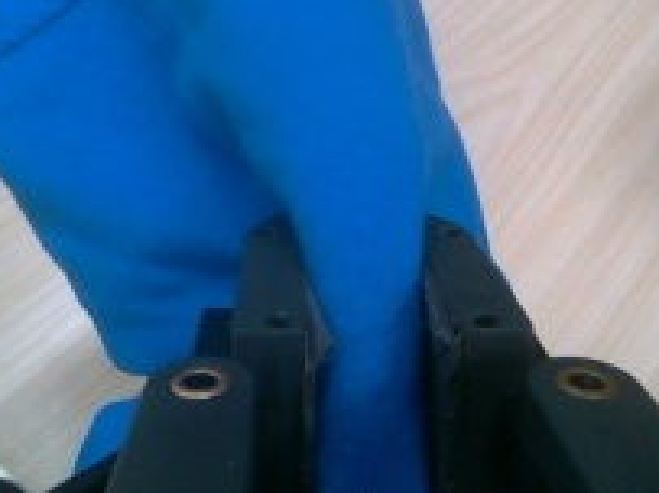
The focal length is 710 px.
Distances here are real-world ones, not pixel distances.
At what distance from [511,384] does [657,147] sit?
1.161ft

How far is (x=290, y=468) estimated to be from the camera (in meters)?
0.078

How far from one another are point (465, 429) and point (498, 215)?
27.1 cm

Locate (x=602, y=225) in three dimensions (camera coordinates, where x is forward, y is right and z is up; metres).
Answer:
(0.354, 0.133, 0.011)

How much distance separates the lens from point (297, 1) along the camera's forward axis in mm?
95

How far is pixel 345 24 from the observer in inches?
3.82

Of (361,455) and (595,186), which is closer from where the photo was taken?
(361,455)

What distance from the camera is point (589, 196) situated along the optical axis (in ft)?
1.182

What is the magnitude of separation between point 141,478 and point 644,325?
1.046ft

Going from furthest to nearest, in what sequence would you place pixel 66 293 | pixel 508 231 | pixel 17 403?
pixel 508 231
pixel 66 293
pixel 17 403

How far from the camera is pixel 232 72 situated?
0.095 m

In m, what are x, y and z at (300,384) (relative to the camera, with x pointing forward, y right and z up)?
(0.077, -0.003, -0.015)

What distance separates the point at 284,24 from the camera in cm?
9.5

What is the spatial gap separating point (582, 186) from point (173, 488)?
1.114 feet

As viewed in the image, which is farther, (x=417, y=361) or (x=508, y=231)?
(x=508, y=231)

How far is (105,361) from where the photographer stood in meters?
0.264

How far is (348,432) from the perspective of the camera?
3.41 inches

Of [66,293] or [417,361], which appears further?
[66,293]

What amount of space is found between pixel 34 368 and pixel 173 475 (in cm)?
22.2

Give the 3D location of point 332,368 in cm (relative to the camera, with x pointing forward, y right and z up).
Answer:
(8.9, 0.0, -1.5)

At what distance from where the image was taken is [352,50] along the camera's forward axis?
9.7 cm

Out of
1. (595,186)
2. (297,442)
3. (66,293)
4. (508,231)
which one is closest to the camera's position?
(297,442)

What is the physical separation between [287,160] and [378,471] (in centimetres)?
4.1
